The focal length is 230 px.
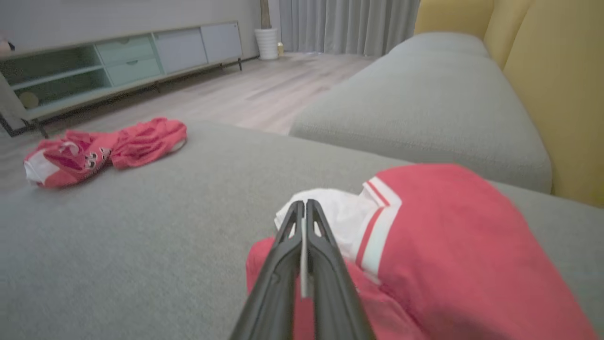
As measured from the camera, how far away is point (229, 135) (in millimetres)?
433

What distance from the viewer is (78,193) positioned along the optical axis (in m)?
0.307

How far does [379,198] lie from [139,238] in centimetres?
23.6

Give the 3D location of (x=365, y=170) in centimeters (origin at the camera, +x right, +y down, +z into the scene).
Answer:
(8.5, -2.4, 31.1)

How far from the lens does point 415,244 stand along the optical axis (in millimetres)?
129

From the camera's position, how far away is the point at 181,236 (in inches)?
9.02

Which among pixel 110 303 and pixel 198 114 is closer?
pixel 110 303

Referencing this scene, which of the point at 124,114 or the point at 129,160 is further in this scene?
the point at 124,114

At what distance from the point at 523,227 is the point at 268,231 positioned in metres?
0.194

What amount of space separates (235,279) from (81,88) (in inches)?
93.79

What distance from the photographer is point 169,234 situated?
0.233 metres

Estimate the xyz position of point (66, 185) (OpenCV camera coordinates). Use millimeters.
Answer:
(-345, -5, 326)

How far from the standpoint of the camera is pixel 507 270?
121mm

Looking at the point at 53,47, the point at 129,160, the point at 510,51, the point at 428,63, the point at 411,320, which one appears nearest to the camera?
the point at 411,320

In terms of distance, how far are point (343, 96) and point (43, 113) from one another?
1937mm

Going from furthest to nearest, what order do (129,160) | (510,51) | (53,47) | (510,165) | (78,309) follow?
(53,47) > (510,51) > (510,165) > (129,160) > (78,309)

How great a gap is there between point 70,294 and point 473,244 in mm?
312

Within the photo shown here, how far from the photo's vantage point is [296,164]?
328 mm

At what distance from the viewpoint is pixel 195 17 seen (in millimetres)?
2410

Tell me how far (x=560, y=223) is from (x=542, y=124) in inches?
19.10

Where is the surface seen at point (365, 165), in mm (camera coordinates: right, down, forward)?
(88, -32, 323)

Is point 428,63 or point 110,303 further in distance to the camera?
point 428,63

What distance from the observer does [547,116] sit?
20.71 inches
